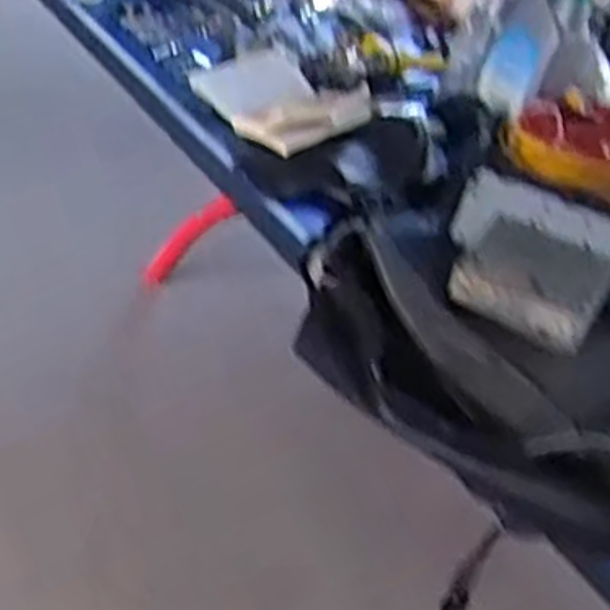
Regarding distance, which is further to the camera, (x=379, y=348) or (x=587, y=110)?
(x=587, y=110)

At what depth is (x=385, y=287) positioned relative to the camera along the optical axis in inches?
49.94

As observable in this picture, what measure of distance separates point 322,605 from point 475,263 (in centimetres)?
75.5

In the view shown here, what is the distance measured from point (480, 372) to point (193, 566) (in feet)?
2.63

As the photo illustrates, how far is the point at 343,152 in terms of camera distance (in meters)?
1.63

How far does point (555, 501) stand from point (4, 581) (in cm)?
111.3

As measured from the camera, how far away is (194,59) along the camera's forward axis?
73.30 inches

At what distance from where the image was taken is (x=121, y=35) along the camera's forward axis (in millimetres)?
1943

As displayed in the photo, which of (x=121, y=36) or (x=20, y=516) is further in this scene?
(x=121, y=36)

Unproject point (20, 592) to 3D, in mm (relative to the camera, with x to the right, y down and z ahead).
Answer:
(-542, 546, 1711)

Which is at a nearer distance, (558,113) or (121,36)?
(558,113)

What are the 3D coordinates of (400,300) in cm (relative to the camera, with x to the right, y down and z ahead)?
(12.2, -0.2, 124.9)

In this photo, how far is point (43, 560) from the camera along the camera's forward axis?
5.712 feet

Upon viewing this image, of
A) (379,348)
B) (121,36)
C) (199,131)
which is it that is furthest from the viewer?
(121,36)

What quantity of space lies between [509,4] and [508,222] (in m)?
0.74

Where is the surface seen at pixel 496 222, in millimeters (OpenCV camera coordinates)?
(265, -110, 1364)

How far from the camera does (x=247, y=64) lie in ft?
6.13

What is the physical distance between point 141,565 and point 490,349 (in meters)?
0.87

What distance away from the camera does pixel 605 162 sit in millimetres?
1686

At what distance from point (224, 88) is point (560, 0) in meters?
0.62

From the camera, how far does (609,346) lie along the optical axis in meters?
1.30

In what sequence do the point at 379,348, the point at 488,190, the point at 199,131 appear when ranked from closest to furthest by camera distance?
the point at 379,348
the point at 488,190
the point at 199,131

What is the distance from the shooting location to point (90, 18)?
199.0 centimetres
